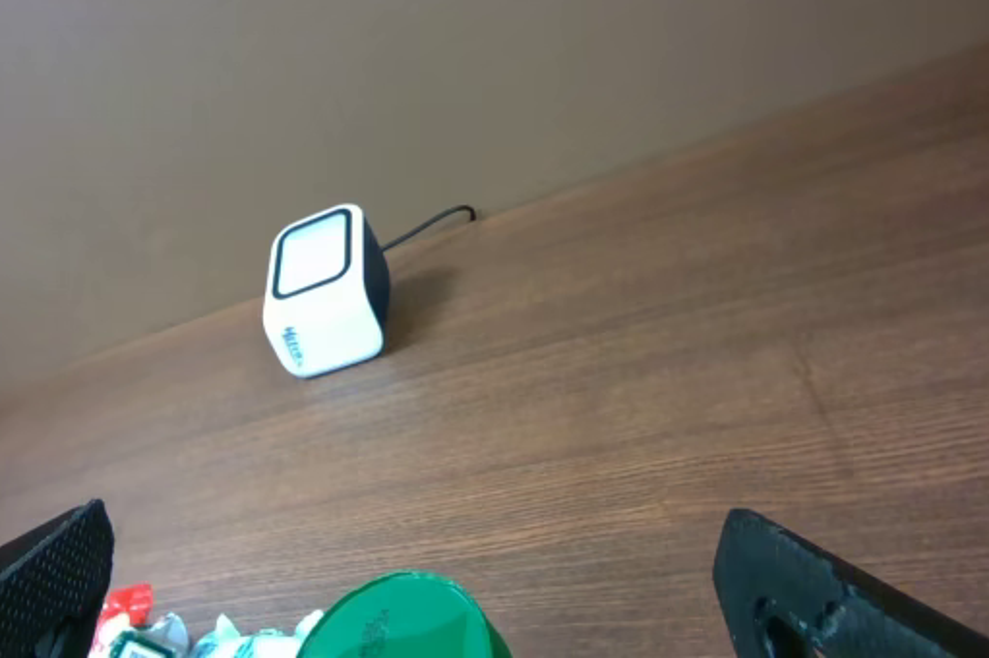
In the robot's wrist image, does the tool tip move up or down to aim at the green lid? Return JSON.
Answer: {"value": "down"}
How far ahead of your fingertips is the green lid, counting only the way the gripper faces? (Unit: inches) Return JSON.
Answer: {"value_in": 2.4}
